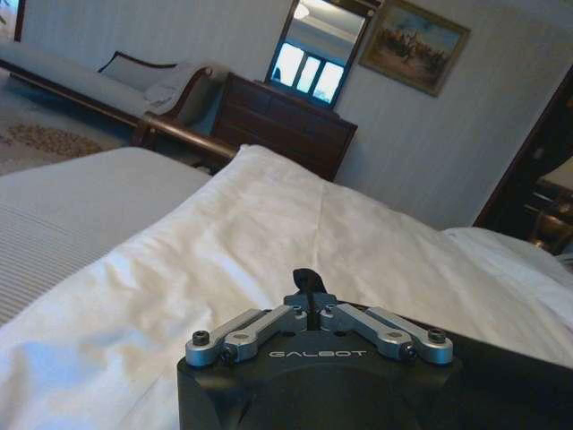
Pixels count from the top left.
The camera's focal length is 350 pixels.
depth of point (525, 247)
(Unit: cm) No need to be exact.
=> 156 centimeters
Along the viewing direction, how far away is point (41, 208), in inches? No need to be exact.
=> 32 inches
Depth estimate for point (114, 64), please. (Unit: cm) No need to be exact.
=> 330 centimeters
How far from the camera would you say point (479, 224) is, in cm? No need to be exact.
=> 349 centimeters
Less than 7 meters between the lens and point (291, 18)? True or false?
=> true
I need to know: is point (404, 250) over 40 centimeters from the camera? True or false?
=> true
